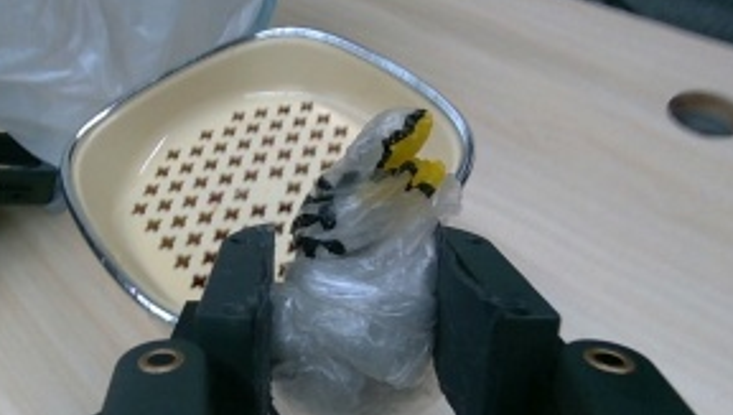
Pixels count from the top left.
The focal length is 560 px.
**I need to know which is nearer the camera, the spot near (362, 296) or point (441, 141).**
The spot near (362, 296)

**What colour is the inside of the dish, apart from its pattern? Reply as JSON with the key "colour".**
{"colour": "cream"}

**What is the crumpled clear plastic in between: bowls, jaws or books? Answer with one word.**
Jaws

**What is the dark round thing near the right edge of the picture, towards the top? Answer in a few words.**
A round hole in the table

